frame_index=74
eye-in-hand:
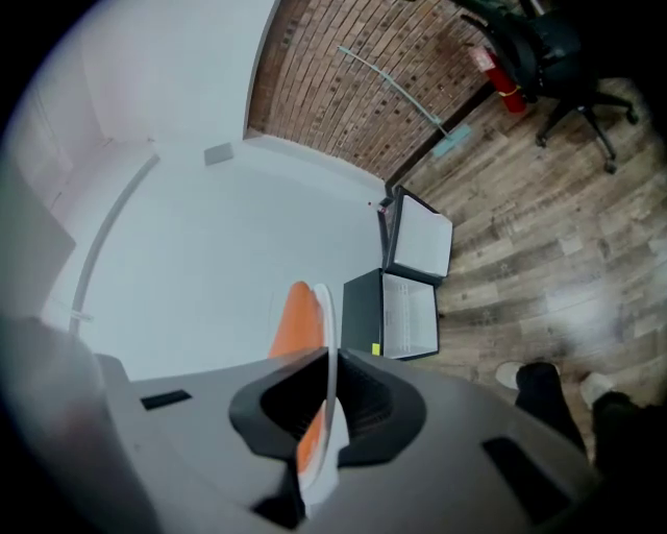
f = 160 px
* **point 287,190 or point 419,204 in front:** point 419,204
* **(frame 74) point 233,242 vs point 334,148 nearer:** point 233,242
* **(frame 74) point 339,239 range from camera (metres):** 1.128
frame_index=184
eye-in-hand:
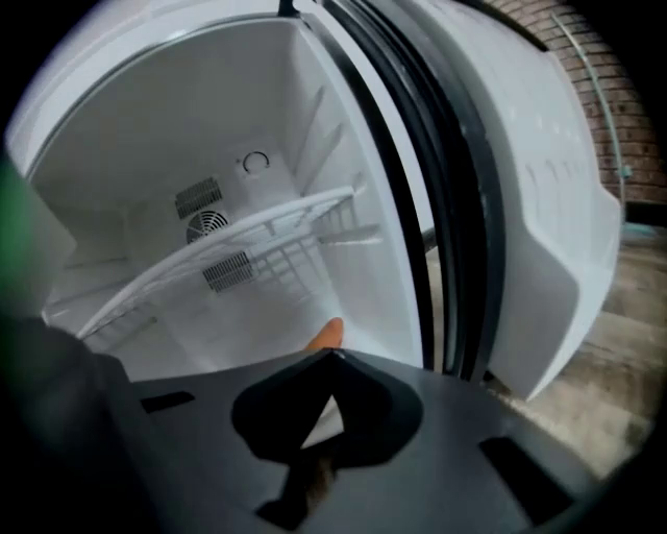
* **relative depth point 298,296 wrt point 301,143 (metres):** 0.121
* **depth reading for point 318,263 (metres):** 0.283
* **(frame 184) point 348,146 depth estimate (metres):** 0.103
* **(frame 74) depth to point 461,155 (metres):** 0.771
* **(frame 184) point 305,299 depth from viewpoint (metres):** 0.285
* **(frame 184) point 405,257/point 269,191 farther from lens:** point 269,191
